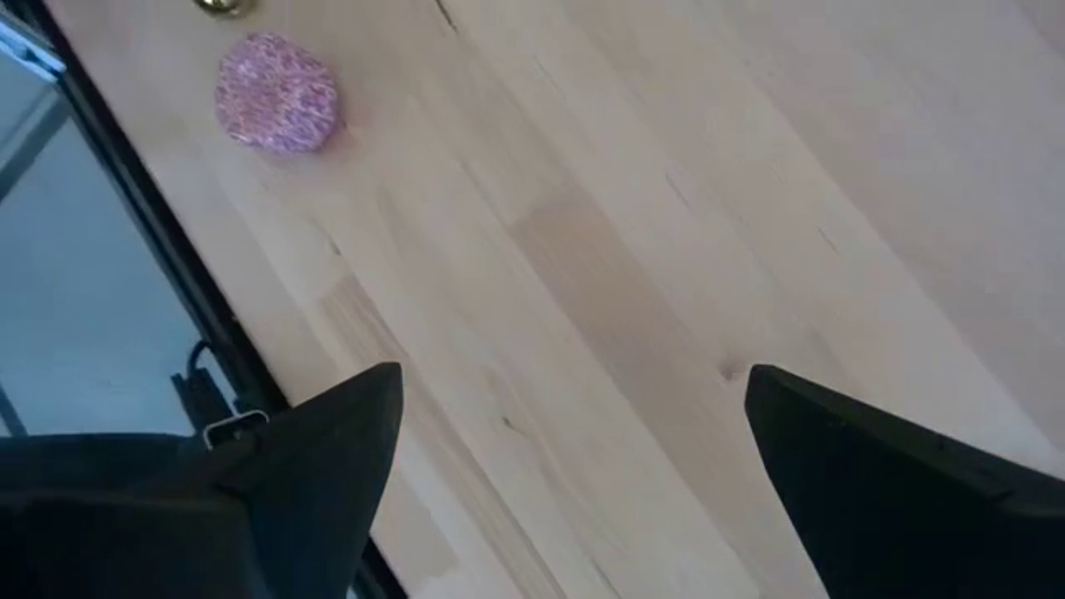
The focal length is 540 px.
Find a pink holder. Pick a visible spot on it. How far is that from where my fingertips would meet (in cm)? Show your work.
Where the fingertips would meet: pixel (582, 391), depth: about 10.9 cm
Pink holder: pixel (275, 92), depth: about 28.8 cm
Ahead = object depth - fingertip depth = 28.8 - 10.9 = 17.9 cm
Right of the fingertips: about -14.7 cm
Down from the fingertips: about -12.9 cm
Straight-line distance = sqrt(ahead^2 + right^2 + down^2) = sqrt(17.9^2 + (-14.7)^2 + (-12.9)^2) = 26.5 cm
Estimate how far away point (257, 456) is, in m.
0.067
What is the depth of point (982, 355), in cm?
23.6
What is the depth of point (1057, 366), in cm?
22.8
